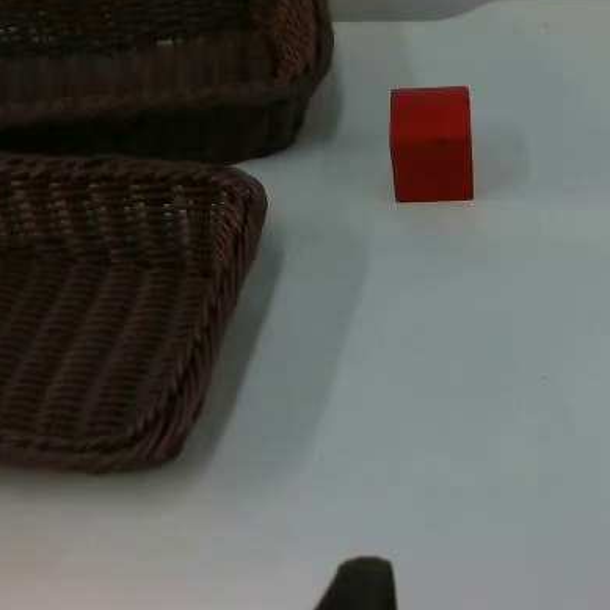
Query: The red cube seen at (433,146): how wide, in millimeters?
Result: 48 mm
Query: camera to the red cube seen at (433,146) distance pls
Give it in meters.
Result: 0.56 m
